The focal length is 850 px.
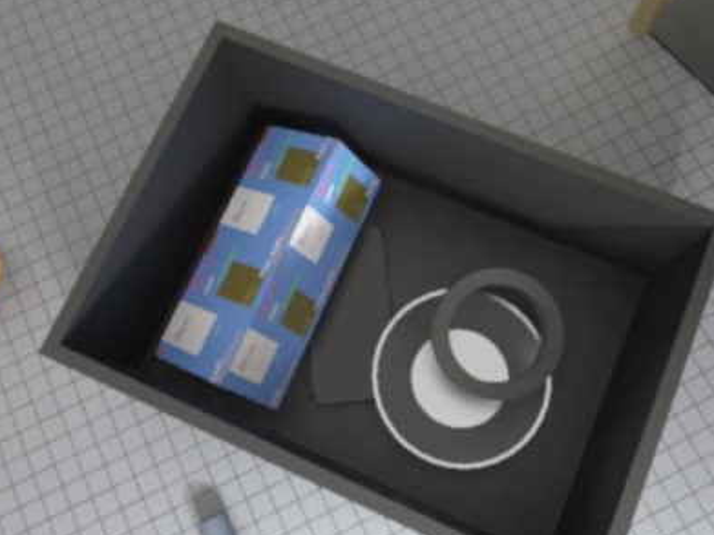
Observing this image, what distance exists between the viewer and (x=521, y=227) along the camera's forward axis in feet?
2.37

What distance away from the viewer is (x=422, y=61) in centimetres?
76.7

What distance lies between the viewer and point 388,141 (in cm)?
66.0

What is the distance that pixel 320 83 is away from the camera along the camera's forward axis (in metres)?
0.60

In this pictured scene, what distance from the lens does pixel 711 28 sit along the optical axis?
2.463ft

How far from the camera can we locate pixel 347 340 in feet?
2.32

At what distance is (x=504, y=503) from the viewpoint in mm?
680

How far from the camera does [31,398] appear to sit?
72.3cm

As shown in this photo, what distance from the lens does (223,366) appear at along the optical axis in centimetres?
62.0

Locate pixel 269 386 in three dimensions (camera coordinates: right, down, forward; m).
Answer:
(-0.067, 0.090, 0.656)

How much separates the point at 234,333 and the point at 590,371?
0.954 ft

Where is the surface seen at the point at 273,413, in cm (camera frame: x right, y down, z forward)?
(-6.9, 11.9, 70.5)

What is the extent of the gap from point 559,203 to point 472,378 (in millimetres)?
148

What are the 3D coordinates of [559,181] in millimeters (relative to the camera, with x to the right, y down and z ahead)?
(141, -60, 587)
